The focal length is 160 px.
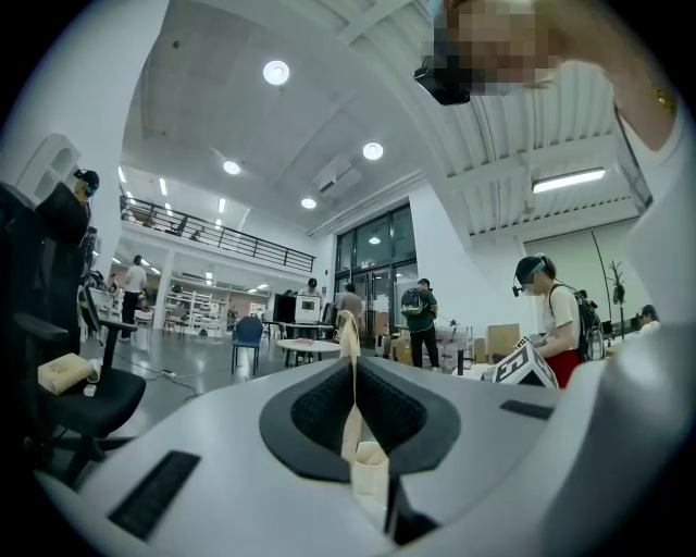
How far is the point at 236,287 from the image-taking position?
536.7cm

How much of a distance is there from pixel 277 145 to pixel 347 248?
427.5 centimetres

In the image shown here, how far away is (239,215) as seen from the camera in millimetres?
6033

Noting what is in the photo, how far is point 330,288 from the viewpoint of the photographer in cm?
608.5

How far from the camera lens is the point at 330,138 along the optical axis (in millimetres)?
3826

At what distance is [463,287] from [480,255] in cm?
77.6

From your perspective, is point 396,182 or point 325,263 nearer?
point 396,182

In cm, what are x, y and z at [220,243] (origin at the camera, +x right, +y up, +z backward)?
(-409.1, 101.3, -438.3)

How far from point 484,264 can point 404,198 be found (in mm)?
2916

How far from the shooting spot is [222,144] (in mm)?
3418

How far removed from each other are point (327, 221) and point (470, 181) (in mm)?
5242

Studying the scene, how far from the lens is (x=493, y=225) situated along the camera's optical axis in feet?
8.317

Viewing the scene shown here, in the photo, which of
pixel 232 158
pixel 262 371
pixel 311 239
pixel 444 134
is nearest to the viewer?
pixel 444 134

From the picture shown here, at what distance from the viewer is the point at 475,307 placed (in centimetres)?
274.6

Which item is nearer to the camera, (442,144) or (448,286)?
(442,144)

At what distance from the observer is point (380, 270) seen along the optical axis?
16.355 ft

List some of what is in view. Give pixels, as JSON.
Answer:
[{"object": "flat tan toothbrush", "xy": [349, 335]}]

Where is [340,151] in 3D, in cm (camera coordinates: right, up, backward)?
(-23.5, 365.4, -417.9)
